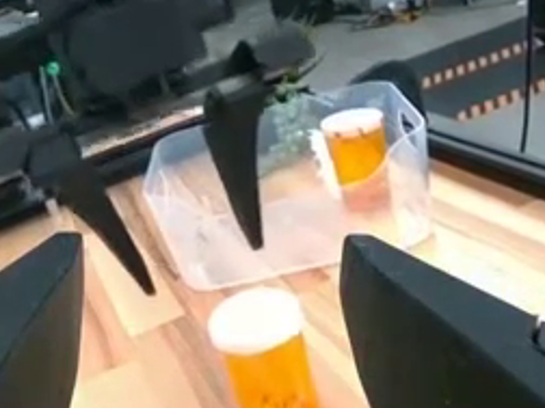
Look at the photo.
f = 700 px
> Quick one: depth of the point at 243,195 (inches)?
It's roughly 14.0in from the lens.
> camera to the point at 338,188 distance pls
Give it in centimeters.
Roughly 49.0cm from the viewpoint.
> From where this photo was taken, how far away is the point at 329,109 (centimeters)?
The depth is 60.6cm.
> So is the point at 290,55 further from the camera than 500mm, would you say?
no
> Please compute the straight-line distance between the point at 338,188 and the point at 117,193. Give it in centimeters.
It's about 32.4cm.
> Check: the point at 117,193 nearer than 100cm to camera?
yes
